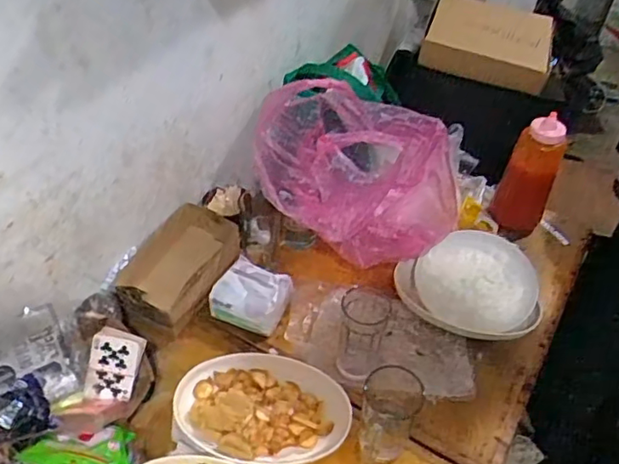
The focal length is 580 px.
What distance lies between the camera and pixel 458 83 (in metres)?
1.11

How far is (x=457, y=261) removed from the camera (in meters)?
0.93

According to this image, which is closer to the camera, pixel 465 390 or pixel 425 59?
pixel 465 390

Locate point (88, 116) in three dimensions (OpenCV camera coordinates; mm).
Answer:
(-263, -138, 683)

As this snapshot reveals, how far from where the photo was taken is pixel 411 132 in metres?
0.88

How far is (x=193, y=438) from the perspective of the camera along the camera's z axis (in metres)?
0.74

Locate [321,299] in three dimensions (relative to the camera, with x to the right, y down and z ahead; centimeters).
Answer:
(2.0, 10.7, 91.3)

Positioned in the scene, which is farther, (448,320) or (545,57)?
(545,57)

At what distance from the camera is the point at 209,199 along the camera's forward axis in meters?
0.96

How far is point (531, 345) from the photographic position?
2.852 feet

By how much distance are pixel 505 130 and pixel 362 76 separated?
41.6cm

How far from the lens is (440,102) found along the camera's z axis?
1.14m

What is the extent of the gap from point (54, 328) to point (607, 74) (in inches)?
89.84

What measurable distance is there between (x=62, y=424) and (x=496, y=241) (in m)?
0.69

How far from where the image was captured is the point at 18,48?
570 millimetres

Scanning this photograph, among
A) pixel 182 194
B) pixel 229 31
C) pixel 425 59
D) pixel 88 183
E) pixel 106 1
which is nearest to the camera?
pixel 106 1

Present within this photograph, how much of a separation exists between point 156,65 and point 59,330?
35.4cm

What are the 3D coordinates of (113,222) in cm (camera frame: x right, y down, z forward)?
(-28.0, -1.4, 82.0)

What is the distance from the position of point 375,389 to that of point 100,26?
577 millimetres

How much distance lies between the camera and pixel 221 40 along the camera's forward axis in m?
0.82

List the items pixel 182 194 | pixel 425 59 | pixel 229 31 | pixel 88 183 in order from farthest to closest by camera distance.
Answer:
pixel 425 59 → pixel 182 194 → pixel 229 31 → pixel 88 183

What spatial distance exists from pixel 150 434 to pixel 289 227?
0.41 m

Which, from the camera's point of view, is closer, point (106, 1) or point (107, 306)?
point (106, 1)
